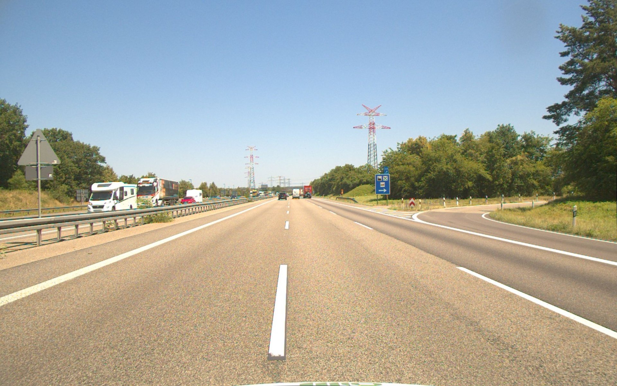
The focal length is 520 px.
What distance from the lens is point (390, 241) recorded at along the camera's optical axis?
16.8 m

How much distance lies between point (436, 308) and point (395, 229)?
15.3 m

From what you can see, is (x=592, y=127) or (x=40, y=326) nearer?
(x=40, y=326)

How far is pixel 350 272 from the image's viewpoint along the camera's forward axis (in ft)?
33.2

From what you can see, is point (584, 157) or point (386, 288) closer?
point (386, 288)

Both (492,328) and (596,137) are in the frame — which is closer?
(492,328)

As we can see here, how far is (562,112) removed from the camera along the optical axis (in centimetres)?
4656

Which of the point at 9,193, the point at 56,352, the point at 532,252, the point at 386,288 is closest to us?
the point at 56,352

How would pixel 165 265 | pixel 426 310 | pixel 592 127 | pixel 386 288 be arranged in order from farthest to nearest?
pixel 592 127 > pixel 165 265 > pixel 386 288 > pixel 426 310

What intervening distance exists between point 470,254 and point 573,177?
4065cm

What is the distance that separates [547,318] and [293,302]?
10.8ft

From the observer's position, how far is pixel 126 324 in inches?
238

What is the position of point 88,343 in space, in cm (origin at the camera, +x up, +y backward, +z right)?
(-147, -522, -226)

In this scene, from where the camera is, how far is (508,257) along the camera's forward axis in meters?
12.7

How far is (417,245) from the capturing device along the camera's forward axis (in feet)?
50.5

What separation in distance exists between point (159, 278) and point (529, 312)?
20.0ft

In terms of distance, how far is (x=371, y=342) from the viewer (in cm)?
538

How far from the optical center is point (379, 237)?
59.5 ft

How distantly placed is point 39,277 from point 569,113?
48.6m

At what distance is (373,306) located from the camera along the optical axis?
7.11m

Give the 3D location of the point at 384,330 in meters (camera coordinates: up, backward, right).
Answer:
(-1.51, -5.85, 0.80)

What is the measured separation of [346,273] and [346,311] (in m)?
3.22

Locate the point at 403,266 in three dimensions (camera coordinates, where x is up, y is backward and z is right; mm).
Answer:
(-1550, -11008, 1902)
